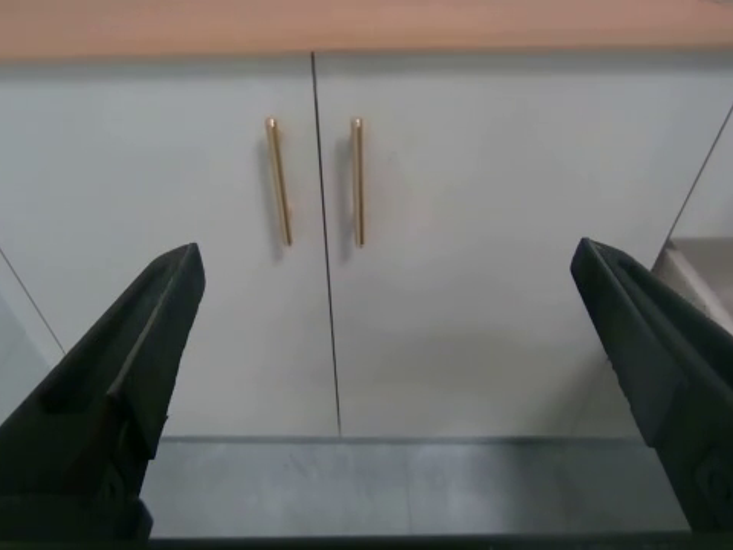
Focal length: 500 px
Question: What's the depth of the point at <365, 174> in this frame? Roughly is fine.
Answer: Maybe 54 centimetres.

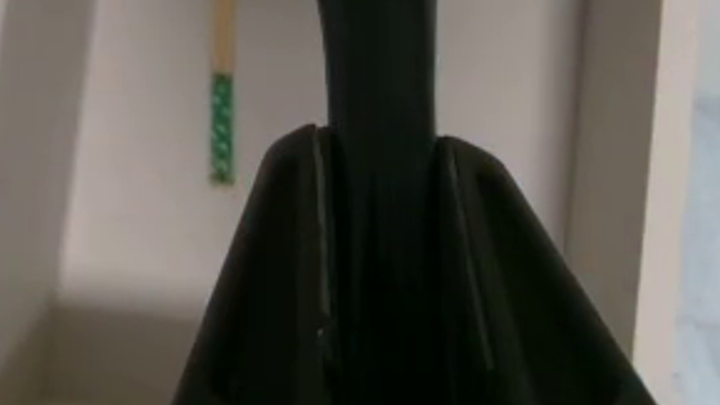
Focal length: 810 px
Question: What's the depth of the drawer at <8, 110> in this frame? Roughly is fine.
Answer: Maybe 42 centimetres.

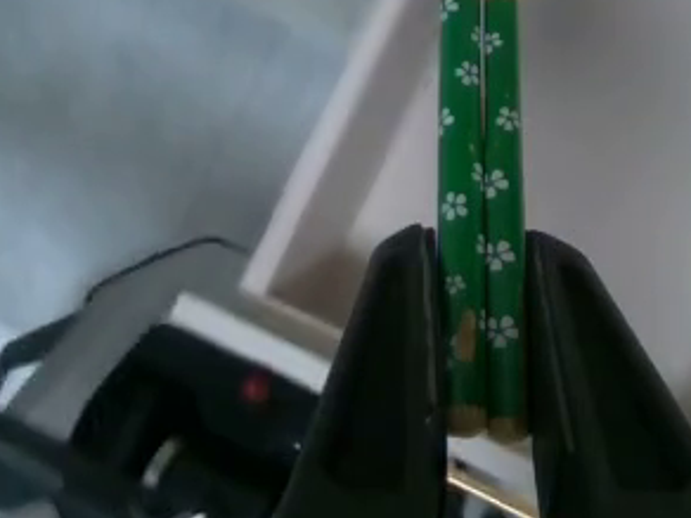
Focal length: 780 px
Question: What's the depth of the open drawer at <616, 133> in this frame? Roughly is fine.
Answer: Maybe 64 centimetres.

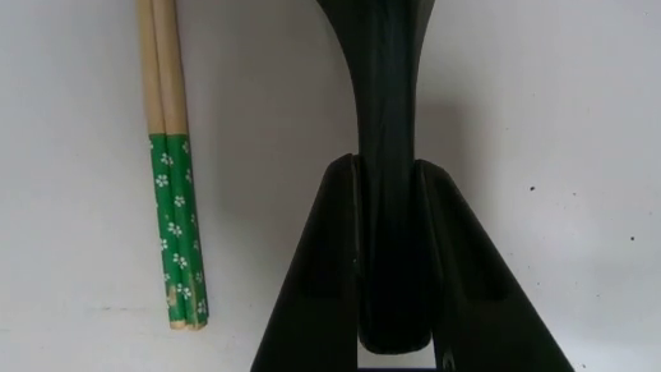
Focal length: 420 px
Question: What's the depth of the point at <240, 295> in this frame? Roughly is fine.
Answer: Maybe 17 centimetres.

